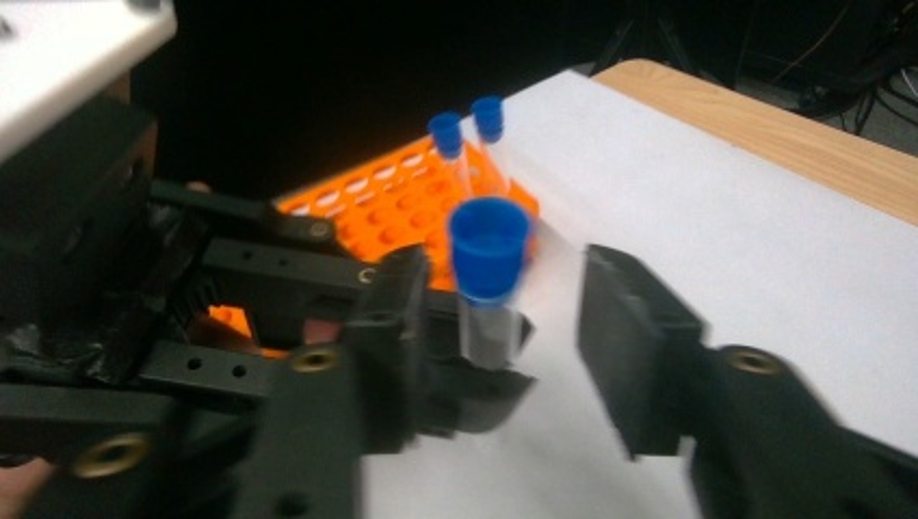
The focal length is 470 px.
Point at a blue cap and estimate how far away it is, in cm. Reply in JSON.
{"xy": [488, 221], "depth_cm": 8.9}
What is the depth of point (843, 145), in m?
0.375
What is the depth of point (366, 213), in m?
0.315
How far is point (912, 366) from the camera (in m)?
0.230
